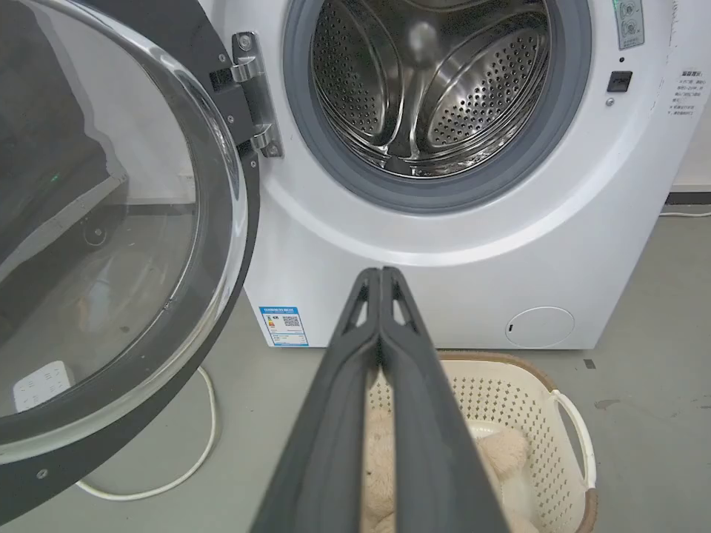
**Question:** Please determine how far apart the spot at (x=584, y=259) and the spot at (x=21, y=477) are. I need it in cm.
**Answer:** 64.3 centimetres

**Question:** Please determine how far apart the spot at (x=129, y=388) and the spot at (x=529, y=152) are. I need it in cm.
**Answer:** 46.4 centimetres

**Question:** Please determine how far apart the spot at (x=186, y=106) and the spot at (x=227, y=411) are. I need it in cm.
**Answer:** 54.5 centimetres

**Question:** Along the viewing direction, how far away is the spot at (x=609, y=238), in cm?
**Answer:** 45.6 centimetres

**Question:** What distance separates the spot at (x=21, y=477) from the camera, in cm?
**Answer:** 29.8 centimetres

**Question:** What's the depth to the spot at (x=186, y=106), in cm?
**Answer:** 26.0 centimetres

